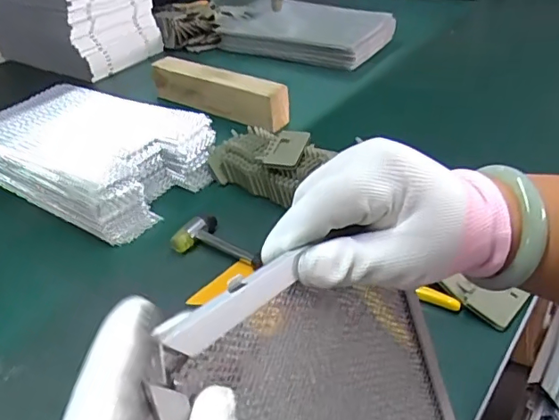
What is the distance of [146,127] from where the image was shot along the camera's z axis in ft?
2.350

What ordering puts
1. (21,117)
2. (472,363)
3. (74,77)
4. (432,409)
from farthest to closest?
(74,77) → (21,117) → (472,363) → (432,409)

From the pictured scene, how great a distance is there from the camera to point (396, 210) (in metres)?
0.254

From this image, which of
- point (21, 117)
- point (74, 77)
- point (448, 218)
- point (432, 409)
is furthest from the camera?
point (74, 77)

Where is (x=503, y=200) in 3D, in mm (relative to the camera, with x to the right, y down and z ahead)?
(121, -5, 280)

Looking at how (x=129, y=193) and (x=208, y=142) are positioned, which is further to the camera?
(x=208, y=142)

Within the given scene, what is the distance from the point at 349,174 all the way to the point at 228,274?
33.4 centimetres

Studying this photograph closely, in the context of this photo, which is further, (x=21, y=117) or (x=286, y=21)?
(x=286, y=21)

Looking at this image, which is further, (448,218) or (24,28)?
(24,28)

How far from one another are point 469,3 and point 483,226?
1.225 m

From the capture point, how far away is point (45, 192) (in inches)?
25.97

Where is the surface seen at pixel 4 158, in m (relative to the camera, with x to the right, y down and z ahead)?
(-0.364, -0.069, 0.683)

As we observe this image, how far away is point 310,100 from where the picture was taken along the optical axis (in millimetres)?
1124

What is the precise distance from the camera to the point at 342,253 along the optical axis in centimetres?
24.7

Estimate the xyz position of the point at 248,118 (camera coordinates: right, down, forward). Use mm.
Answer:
(-52, -154, 862)

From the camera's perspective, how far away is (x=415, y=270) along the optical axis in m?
0.253

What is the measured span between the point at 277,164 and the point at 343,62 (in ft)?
1.494

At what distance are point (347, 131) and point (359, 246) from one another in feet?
3.521

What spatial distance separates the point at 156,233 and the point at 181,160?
0.354ft

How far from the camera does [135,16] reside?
1.053 metres

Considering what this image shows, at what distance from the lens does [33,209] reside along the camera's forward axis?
70.8 cm

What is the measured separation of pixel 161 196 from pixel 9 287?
21.3 cm

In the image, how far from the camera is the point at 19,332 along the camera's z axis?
52.3 centimetres
